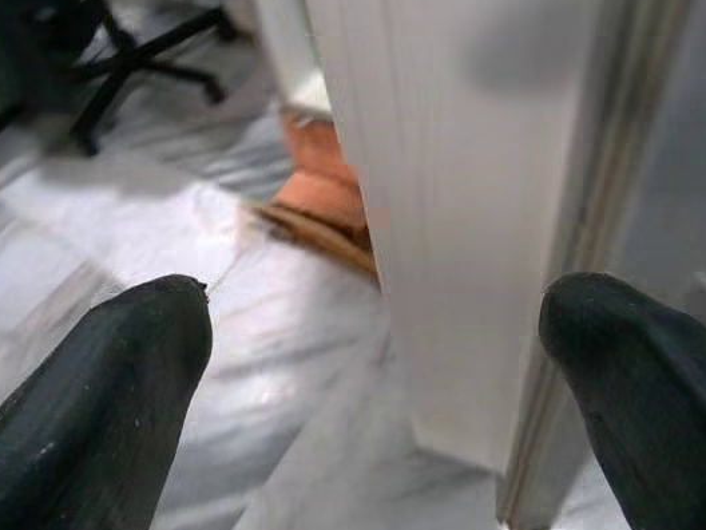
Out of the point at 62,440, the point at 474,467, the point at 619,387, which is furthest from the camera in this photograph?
the point at 474,467

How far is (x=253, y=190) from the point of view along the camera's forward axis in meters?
1.12

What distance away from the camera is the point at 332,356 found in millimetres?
860

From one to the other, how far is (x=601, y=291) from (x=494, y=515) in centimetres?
67.2

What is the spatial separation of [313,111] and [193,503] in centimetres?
61.5

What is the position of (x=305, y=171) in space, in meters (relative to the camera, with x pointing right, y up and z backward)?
(-0.090, 0.174, -1.030)

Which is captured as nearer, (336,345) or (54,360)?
(54,360)

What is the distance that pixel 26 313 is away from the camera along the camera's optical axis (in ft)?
3.37

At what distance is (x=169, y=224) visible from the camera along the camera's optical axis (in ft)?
3.62

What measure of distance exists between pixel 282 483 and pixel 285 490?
0.01 m

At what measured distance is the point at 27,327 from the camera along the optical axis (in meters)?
1.01

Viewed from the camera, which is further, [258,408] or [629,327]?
[258,408]

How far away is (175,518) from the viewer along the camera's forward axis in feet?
2.48

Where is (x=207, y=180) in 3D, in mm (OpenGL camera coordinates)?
(-310, 181, -1168)

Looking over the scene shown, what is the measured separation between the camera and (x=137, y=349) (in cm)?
7.1

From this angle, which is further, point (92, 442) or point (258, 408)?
point (258, 408)

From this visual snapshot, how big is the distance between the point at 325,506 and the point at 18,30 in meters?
0.97

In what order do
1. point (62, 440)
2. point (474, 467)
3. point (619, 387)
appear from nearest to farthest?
point (62, 440) < point (619, 387) < point (474, 467)

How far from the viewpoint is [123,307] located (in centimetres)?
7.7

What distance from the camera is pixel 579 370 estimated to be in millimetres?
91

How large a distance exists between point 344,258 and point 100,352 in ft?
2.90

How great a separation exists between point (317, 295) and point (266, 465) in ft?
0.94

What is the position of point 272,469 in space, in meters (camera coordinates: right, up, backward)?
(-0.116, -0.291, -0.774)
